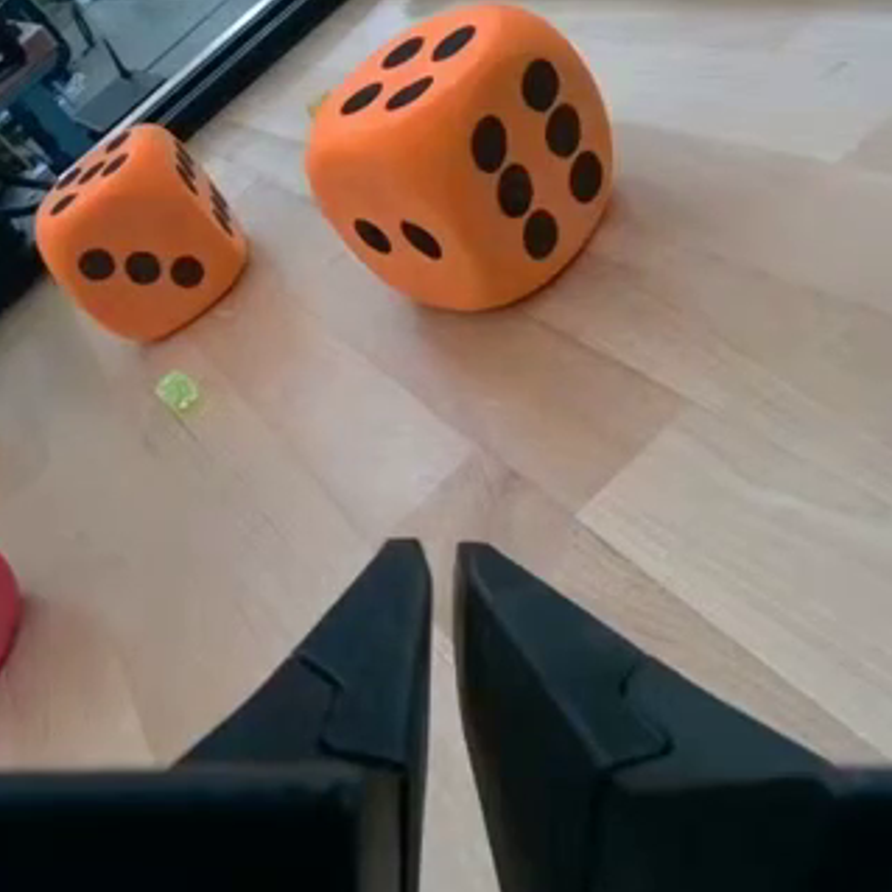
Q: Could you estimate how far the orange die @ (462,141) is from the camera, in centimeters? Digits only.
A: 28.2
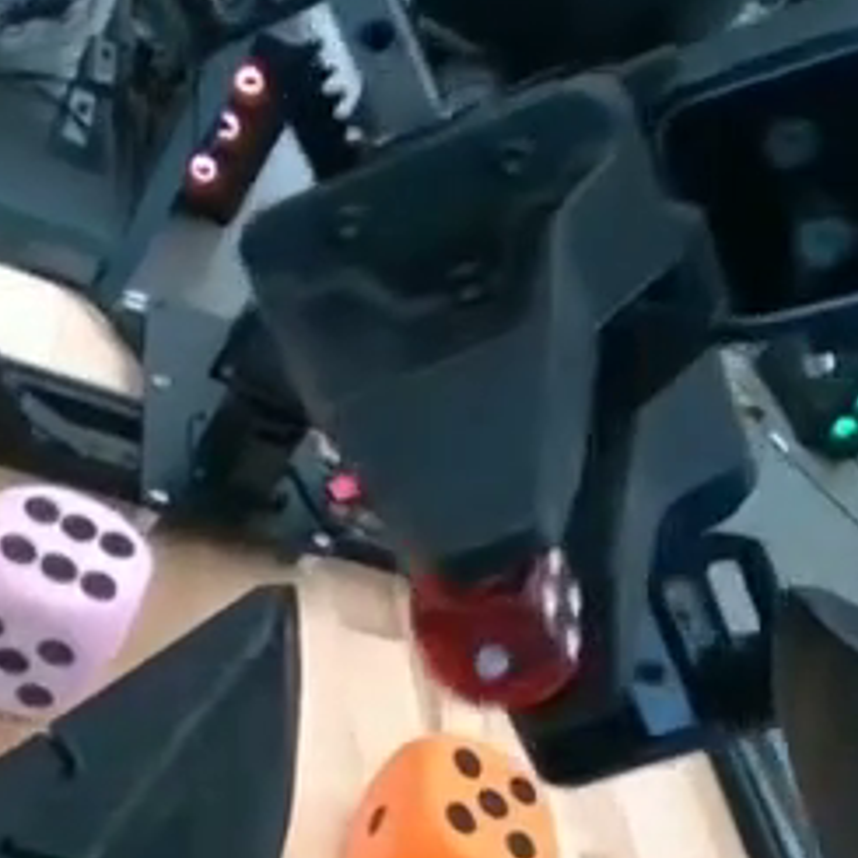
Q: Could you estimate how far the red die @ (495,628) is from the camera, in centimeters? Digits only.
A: 12.7
